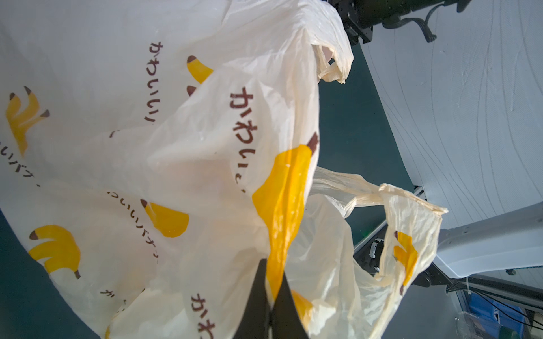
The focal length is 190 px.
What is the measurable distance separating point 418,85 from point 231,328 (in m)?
0.676

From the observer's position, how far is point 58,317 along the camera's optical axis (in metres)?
0.212

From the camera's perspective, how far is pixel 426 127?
541mm

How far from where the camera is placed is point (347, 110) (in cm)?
49.8

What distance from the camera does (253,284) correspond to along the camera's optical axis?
0.078m

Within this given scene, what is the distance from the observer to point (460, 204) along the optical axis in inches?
21.16

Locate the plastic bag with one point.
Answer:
(206, 146)

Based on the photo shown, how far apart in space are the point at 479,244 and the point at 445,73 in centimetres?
40.0

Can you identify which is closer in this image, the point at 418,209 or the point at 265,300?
the point at 265,300

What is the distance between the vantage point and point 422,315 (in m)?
0.508

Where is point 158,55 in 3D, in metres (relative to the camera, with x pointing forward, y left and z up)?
(0.123, 0.072, 0.067)

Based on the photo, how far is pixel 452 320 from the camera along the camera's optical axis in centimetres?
56.8

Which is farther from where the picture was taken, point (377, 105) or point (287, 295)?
point (377, 105)

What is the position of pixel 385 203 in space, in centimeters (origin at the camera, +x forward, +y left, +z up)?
(18.0, -11.0, -3.3)

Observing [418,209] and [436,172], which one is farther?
[436,172]

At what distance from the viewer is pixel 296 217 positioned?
8.0cm

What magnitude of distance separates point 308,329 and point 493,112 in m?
0.613

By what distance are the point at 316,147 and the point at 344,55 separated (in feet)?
0.371
